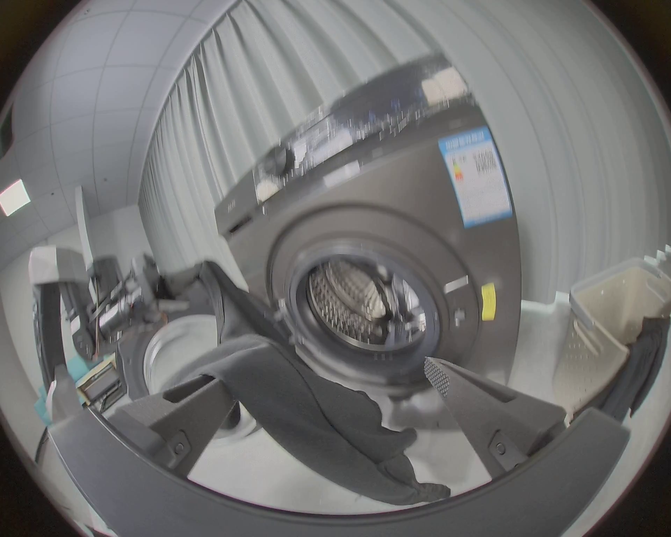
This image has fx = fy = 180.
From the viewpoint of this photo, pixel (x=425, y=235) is 23.4 cm away.
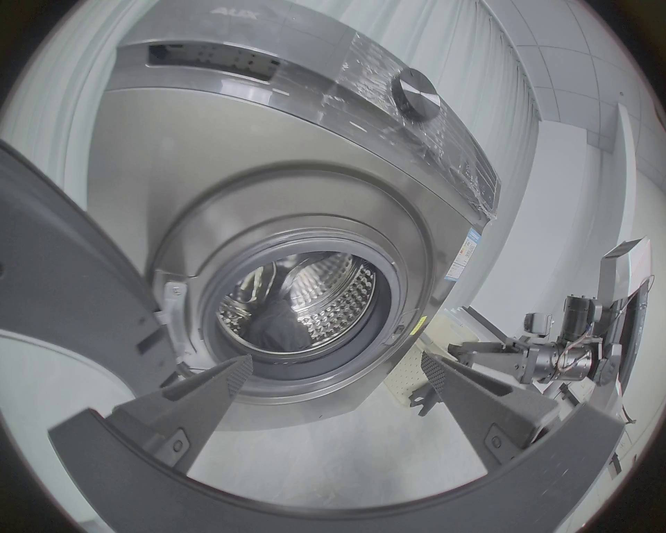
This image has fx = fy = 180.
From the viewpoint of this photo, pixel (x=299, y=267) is 52.3 cm away.
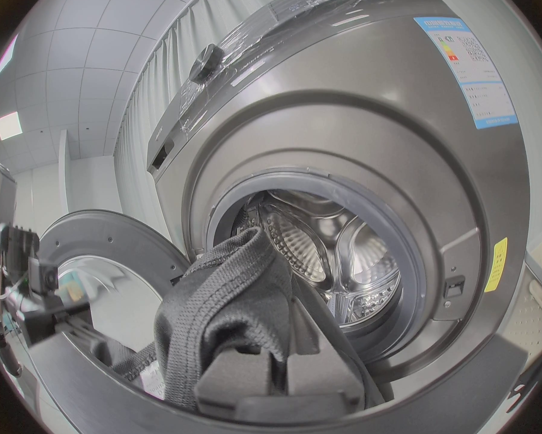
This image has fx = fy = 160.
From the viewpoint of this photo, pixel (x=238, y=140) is 17.2 cm away.
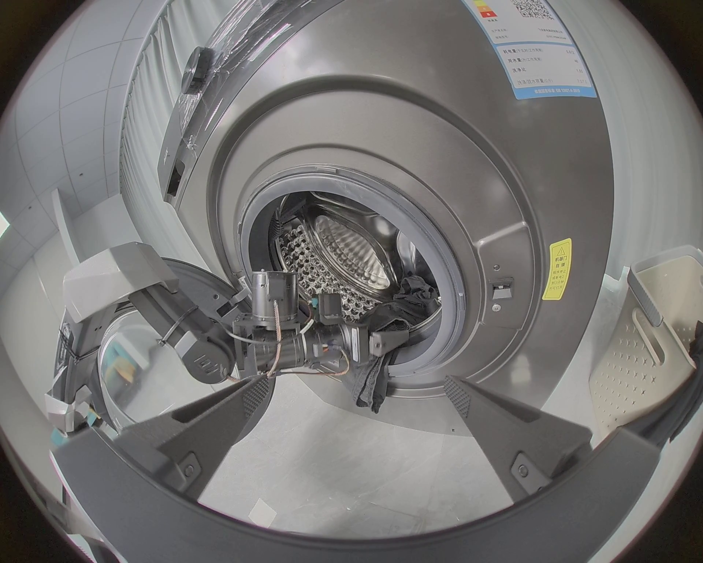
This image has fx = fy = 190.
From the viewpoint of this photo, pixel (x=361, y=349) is 23.5 cm away.
